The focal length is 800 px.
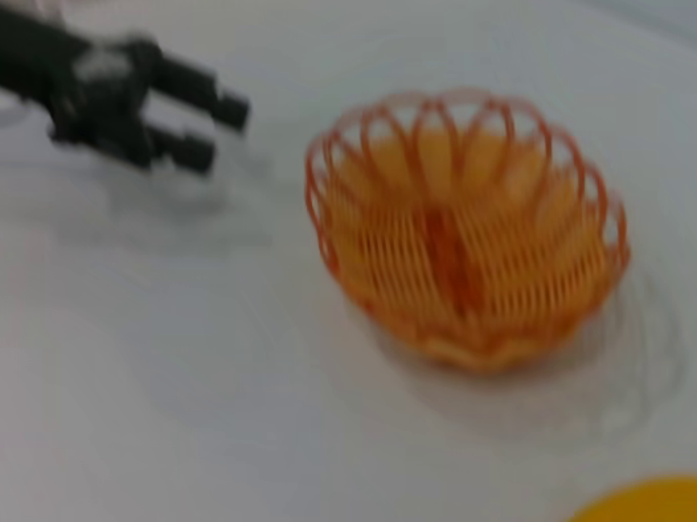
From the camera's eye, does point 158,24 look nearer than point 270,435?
No

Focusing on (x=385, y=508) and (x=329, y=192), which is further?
(x=329, y=192)

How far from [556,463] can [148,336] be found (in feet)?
0.585

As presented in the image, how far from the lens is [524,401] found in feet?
1.015

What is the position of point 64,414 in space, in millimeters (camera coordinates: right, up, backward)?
(-114, -61, -321)

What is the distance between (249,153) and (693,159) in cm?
24.4

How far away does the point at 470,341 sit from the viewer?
29.2 cm

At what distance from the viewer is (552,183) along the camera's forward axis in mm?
371

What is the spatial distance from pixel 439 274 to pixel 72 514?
0.589 ft

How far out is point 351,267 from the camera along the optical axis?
1.156ft

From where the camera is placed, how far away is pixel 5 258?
40.7 centimetres

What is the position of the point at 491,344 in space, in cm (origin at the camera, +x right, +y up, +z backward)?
(5.1, -3.0, -29.1)

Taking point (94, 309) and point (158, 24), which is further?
point (158, 24)

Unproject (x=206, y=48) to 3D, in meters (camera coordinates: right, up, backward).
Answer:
(-0.106, 0.159, -0.594)

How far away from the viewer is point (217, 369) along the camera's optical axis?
334 mm

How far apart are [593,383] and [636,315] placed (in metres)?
0.046

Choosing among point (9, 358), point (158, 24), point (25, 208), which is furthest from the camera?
point (158, 24)

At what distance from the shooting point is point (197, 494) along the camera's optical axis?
0.287 meters

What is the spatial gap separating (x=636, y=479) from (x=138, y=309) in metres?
0.220

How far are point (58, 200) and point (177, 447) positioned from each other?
202mm

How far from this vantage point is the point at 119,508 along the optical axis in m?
0.285

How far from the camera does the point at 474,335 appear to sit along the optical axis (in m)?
0.294

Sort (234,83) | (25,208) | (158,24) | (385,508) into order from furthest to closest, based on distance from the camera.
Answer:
1. (158,24)
2. (234,83)
3. (25,208)
4. (385,508)
